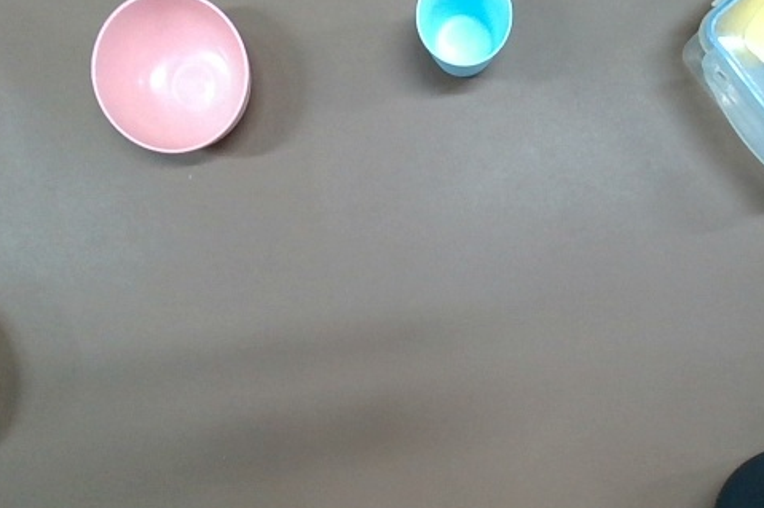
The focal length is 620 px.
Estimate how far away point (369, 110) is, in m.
0.575
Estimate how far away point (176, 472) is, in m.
0.620
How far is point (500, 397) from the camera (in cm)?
60.3
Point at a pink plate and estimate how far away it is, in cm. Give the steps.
Position in the image: (171, 70)
Opposite edges: (91, 70), (249, 70)
Span in the image = 249 − 91 = 158 px
Actual span ≈ 13.6 cm
Distance from the camera = focal length × actual span / span in the image = 620 × 13.6 / 158 = 53.4 cm
